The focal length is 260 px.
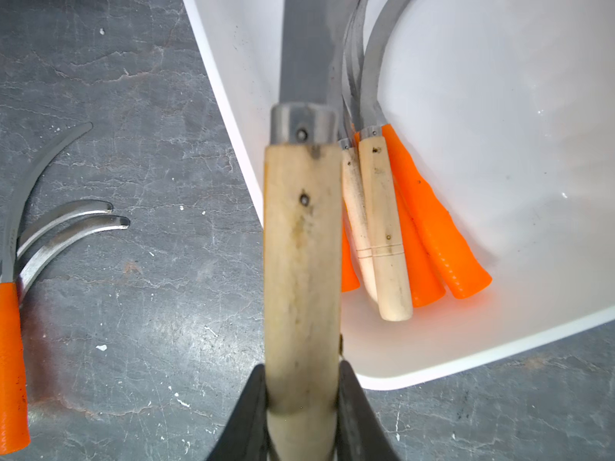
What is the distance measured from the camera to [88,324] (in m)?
0.256

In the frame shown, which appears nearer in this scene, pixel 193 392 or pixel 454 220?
pixel 454 220

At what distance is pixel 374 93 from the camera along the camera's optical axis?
0.714 feet

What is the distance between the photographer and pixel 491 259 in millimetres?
222

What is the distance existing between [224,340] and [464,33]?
0.330 m

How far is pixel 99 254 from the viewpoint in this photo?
25.3cm

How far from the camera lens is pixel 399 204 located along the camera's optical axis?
215mm

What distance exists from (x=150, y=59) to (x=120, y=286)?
0.682ft

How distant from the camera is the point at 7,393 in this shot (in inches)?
9.22

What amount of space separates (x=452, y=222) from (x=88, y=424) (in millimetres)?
395

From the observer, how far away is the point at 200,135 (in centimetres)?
24.2

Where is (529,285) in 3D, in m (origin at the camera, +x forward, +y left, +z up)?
(0.195, -0.164, -0.038)

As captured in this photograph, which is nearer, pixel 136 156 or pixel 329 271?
pixel 329 271

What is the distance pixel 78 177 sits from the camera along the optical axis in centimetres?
25.2

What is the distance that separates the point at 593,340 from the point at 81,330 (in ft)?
1.557

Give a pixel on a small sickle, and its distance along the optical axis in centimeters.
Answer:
[301,240], 6.2 centimeters

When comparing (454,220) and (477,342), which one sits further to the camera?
(454,220)

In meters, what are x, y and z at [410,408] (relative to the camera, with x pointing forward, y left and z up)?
(0.237, -0.093, -0.151)
